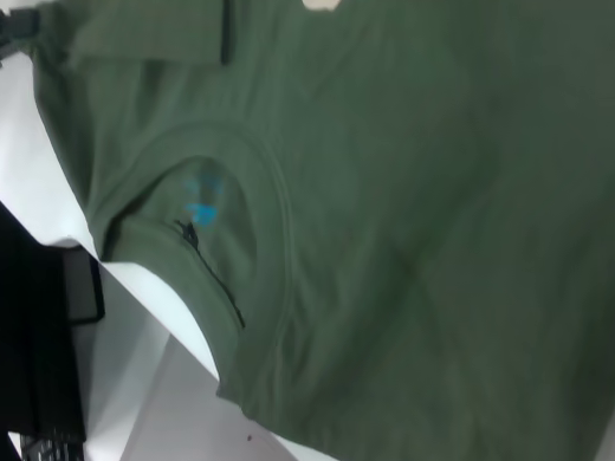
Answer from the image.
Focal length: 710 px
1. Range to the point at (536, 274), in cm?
It's roughly 23.0cm from the lens.
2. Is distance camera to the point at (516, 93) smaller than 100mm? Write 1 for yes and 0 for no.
0
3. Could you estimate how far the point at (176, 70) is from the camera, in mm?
It's about 393mm away.
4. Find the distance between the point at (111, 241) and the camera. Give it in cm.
Its depth is about 41.3cm.
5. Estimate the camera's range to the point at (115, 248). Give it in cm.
The depth is 40.9cm.
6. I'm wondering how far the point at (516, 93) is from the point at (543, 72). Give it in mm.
My estimate is 11mm.
